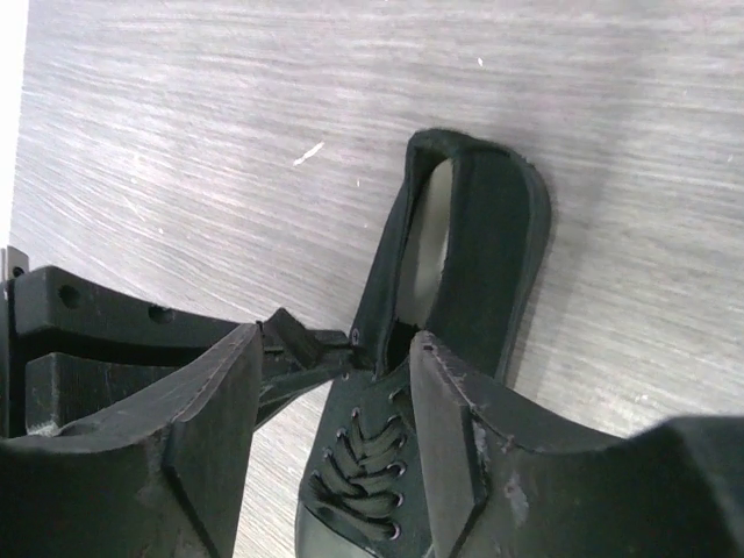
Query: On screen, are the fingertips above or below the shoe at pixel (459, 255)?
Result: Below
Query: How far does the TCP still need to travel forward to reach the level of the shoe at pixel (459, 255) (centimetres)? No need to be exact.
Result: Around 5 cm
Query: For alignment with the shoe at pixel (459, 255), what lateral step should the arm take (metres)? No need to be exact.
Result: Right 0.05 m
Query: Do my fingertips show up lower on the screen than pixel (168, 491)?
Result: No
